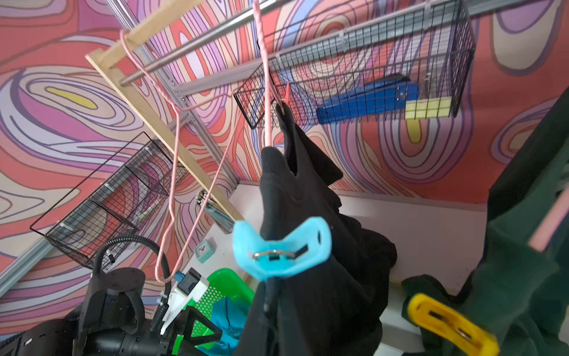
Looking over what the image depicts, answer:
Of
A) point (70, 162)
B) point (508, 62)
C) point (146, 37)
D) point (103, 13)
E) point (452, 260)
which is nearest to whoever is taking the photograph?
point (146, 37)

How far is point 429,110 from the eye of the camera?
27.6cm

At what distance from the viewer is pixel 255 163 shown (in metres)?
0.88

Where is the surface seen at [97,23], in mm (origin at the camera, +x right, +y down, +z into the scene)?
(-506, -412, 567)

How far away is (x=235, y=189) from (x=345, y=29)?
2.551 feet

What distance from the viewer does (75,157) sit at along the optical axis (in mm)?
545

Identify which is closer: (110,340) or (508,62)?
(110,340)

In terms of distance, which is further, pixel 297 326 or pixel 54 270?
pixel 54 270

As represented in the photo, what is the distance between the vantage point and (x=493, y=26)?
1.058 feet

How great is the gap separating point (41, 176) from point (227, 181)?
59.4cm

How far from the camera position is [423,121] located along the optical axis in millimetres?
474

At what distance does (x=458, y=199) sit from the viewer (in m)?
0.55

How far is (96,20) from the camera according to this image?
0.56 m

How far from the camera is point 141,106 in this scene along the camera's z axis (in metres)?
0.34

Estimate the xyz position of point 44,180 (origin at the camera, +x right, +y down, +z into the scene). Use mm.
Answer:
(-580, 6, 500)

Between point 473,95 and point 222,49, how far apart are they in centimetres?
60.8

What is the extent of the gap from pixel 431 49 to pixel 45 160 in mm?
897
